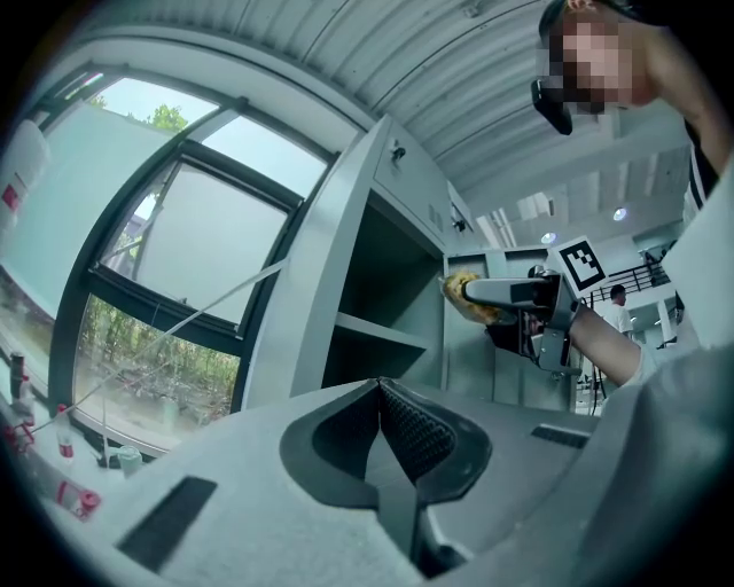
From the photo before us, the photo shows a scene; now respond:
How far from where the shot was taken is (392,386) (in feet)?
0.306

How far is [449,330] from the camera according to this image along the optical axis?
0.338 m

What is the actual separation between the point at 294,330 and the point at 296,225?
854 millimetres

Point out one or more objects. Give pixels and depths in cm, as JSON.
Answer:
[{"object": "packet", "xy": [457, 292], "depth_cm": 19.1}]

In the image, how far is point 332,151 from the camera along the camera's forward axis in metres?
1.190

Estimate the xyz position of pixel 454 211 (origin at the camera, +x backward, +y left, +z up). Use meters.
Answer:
(-0.551, -0.298, 0.293)

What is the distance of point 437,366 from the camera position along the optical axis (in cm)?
33.8

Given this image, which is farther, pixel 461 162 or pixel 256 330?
pixel 461 162

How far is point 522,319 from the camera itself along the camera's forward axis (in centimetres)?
19.9

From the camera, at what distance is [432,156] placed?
4.461 feet

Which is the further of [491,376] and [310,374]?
[491,376]

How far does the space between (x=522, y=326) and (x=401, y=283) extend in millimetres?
346

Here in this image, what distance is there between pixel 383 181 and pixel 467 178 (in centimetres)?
182.3

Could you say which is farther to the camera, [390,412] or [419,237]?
[419,237]

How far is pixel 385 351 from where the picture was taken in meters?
0.465

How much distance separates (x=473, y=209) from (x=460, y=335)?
5.856 ft

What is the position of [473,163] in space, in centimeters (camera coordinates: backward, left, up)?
(-131.5, -99.7, 127.6)

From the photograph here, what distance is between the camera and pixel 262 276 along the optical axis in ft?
1.625
